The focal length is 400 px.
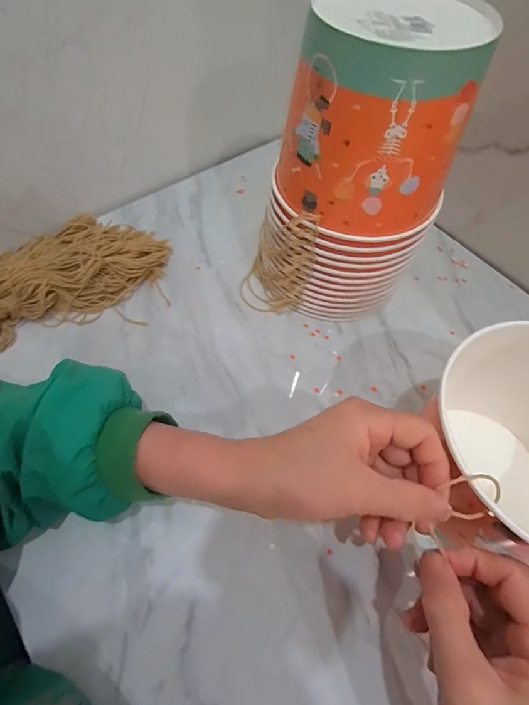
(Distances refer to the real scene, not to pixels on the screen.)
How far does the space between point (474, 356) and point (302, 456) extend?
187mm

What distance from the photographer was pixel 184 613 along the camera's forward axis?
31.0cm

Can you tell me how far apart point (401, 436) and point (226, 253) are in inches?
13.05

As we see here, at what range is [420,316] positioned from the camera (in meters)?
0.473

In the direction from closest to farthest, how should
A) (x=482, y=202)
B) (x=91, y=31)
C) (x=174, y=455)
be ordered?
(x=174, y=455) < (x=91, y=31) < (x=482, y=202)

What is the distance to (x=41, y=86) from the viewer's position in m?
0.378

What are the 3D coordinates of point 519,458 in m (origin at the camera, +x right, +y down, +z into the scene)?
(0.230, 0.096, 0.371)

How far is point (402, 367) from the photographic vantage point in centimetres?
43.3

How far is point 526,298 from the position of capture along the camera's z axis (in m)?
0.487

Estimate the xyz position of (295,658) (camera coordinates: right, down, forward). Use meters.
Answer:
(0.022, 0.225, 0.299)

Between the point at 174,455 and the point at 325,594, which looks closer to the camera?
the point at 174,455

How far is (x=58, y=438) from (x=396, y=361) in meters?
0.330

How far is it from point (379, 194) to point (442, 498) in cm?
22.3

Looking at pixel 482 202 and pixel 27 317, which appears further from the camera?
pixel 482 202

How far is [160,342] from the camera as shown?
43.0 centimetres

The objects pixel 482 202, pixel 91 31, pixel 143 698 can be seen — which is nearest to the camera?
pixel 143 698

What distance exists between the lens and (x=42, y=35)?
0.351m

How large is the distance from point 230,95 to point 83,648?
60.1 centimetres

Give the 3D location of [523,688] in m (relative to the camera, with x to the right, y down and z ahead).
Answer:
(0.121, 0.157, 0.193)

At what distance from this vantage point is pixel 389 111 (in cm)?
27.1

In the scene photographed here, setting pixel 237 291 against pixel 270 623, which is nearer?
pixel 270 623

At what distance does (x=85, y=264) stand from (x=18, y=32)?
0.199 meters

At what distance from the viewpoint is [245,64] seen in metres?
0.501
